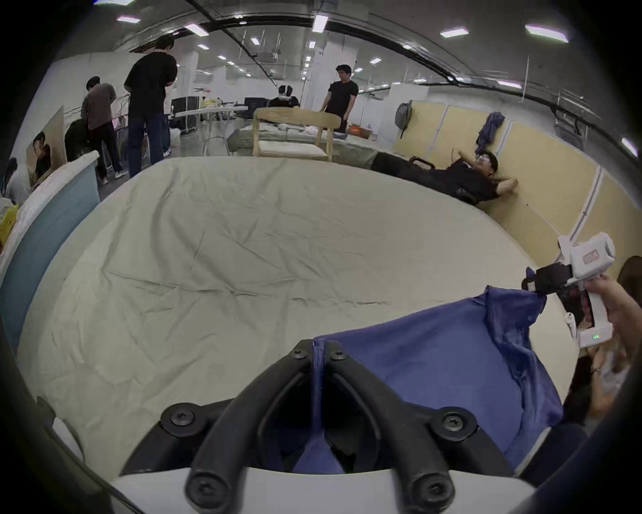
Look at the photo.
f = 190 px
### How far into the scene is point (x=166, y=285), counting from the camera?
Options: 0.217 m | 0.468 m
0.217 m

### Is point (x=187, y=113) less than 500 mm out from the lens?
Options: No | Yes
No

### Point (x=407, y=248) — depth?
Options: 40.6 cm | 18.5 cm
40.6 cm

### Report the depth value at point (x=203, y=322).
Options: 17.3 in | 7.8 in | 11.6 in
7.8 in

